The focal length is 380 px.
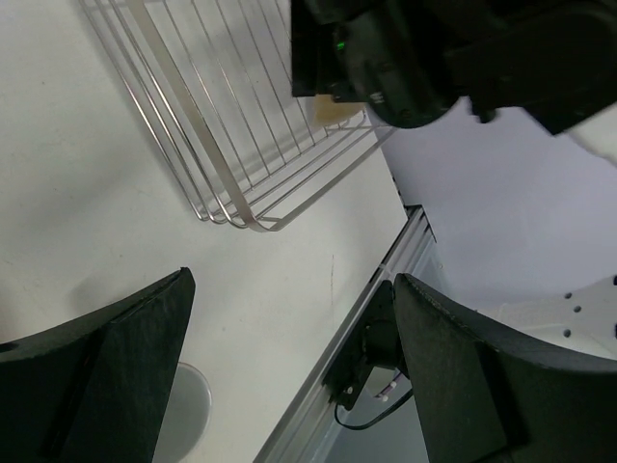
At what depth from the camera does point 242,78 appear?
414 mm

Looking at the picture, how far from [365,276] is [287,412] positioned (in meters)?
0.23

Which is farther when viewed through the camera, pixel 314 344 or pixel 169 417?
pixel 314 344

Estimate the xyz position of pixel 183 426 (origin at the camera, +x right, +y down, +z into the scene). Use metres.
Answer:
(-0.088, 0.137, 0.267)

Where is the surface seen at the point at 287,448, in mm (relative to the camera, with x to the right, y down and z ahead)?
(-22, 248, 435)

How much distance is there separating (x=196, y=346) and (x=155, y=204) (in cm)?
13.9

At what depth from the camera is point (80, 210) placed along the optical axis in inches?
11.41

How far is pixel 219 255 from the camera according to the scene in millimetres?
382

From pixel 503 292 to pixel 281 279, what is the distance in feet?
1.71

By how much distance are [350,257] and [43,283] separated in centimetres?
37.5

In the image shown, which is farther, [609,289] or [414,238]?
[414,238]

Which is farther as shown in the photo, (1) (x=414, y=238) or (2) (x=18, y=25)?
(1) (x=414, y=238)

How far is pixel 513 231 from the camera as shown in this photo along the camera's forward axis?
2.148 feet

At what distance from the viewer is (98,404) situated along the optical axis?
0.08 m

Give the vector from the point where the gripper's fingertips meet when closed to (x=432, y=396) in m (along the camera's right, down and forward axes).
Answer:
(0.040, 0.027, -0.046)

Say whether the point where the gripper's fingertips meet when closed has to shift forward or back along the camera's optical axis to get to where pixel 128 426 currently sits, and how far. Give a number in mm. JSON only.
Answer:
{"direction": "back", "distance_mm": 53}

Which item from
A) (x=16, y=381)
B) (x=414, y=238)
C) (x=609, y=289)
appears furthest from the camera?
(x=414, y=238)

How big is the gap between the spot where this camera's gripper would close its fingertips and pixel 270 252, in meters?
0.29

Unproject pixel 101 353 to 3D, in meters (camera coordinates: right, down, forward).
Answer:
(-0.046, 0.027, 0.084)

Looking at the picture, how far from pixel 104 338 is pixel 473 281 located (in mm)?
791

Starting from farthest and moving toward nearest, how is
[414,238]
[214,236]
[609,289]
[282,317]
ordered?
[414,238], [282,317], [214,236], [609,289]

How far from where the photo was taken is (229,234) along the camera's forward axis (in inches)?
15.48

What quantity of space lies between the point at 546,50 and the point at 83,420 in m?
0.18

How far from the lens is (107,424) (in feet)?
0.28

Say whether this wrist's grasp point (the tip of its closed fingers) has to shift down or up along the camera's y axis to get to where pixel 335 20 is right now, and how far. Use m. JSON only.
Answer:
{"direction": "up", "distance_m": 0.115}

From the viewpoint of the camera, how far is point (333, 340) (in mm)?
509

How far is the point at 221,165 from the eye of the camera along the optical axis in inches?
10.31
